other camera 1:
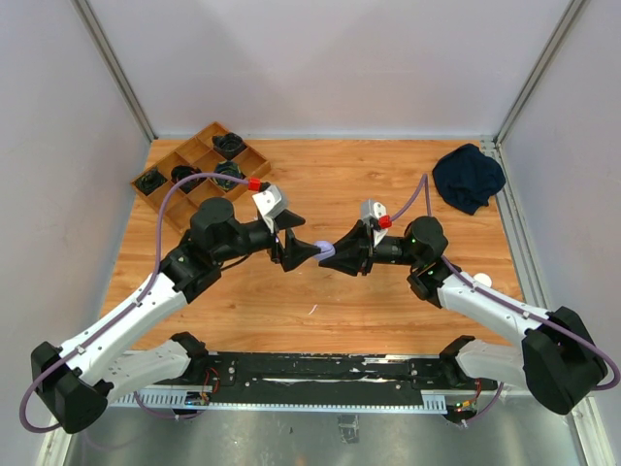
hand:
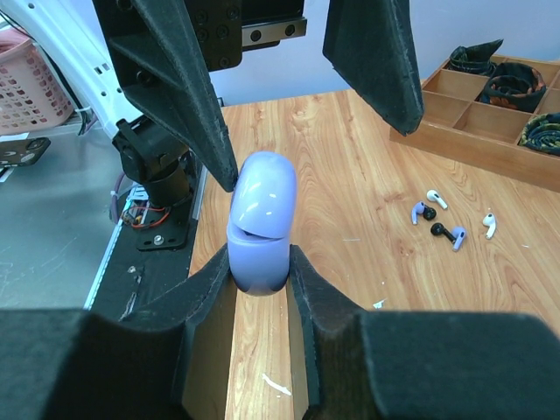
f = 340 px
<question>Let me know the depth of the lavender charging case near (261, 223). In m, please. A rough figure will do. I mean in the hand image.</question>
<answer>Approximately 0.10 metres</answer>
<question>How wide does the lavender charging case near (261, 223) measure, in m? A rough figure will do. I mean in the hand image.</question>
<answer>Approximately 0.02 metres</answer>
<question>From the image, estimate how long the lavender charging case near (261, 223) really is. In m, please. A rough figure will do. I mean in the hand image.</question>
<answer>Approximately 0.05 metres</answer>
